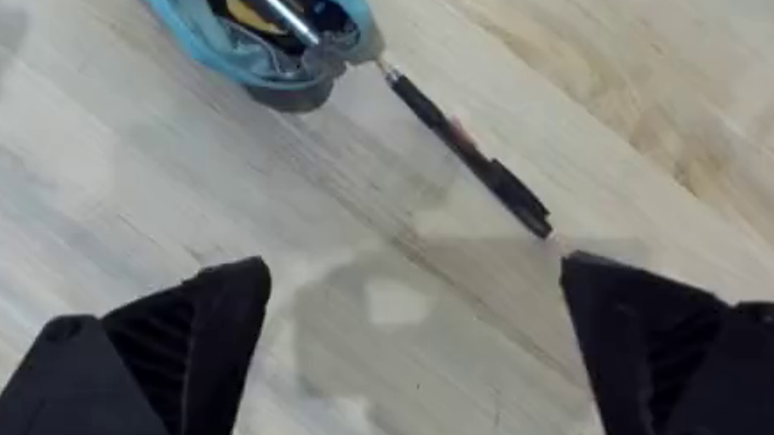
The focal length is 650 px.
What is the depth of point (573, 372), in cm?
38.8
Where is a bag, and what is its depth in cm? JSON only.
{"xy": [287, 76], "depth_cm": 32.7}
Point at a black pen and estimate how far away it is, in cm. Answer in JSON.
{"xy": [518, 198], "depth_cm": 38.2}
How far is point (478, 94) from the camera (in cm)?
38.6
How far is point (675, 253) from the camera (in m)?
0.39
